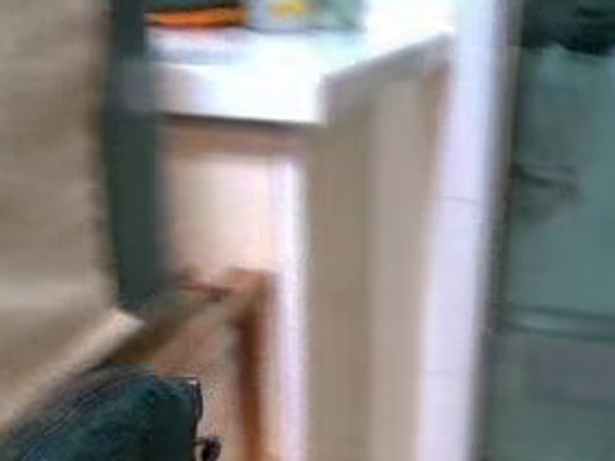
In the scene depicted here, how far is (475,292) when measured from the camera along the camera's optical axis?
116.1cm

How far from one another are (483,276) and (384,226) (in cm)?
26.1

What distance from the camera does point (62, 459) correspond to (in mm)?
75

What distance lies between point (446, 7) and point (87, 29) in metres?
0.671

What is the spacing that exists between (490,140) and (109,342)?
2.273ft

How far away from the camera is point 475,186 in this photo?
3.707ft

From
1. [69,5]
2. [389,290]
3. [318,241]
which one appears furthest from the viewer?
[389,290]

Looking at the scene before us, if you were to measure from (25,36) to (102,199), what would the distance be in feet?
0.351

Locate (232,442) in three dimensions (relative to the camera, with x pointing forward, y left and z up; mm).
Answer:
(782, 65, -186)

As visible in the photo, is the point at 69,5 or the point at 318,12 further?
the point at 318,12

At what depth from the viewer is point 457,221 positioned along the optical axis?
1.145 meters

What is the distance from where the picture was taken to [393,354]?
105.3 centimetres

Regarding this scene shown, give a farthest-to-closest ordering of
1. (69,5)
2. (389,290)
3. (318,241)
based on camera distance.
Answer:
(389,290), (318,241), (69,5)

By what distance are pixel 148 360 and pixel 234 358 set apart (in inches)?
6.97

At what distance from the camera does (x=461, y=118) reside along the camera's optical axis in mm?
1113

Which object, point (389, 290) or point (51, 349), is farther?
point (389, 290)

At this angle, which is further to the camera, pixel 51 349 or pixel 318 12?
pixel 318 12

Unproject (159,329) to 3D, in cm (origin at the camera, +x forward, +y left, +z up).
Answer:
(62.3, 9.9, -6.9)

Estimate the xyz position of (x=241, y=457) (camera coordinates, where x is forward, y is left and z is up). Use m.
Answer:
(0.786, 0.058, -0.201)

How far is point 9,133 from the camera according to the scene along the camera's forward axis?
0.458m

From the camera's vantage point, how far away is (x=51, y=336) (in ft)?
1.626

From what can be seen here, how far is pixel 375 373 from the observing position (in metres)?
0.993

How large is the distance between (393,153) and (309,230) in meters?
0.237
